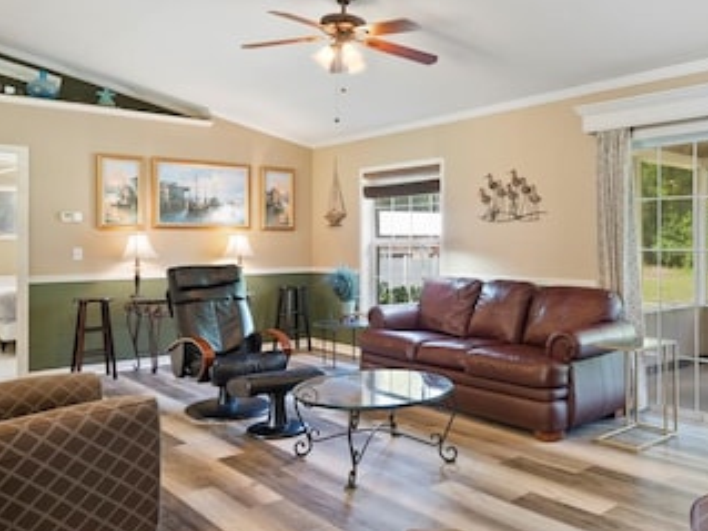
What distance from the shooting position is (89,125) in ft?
22.8

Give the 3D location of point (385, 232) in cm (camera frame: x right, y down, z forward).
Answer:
(38, -37, 725)

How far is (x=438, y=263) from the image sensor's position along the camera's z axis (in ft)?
21.2

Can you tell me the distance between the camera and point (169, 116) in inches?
286

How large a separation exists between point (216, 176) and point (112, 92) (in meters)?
1.27

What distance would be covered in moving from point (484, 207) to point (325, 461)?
288 cm

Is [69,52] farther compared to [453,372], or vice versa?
[69,52]

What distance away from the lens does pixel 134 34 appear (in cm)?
569

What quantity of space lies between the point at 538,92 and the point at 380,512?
11.6ft

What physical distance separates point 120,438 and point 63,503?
0.28 meters

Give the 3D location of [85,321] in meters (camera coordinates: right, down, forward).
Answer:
(-2.44, 0.52, 6.75)

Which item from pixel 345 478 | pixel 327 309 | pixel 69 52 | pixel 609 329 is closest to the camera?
pixel 345 478

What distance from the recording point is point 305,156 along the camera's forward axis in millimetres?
8155

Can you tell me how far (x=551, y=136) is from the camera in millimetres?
5143

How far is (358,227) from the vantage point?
294 inches

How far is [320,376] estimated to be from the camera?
14.2 ft

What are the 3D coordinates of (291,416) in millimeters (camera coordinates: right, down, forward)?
(-404, 1068, 4822)

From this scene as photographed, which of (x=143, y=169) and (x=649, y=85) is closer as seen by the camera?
(x=649, y=85)

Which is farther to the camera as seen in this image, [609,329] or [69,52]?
[69,52]

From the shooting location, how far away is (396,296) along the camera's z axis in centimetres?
716

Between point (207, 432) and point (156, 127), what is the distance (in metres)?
3.79

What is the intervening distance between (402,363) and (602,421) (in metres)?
1.62

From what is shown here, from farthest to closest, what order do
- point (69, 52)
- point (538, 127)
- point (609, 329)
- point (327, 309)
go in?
point (327, 309) > point (69, 52) > point (538, 127) > point (609, 329)
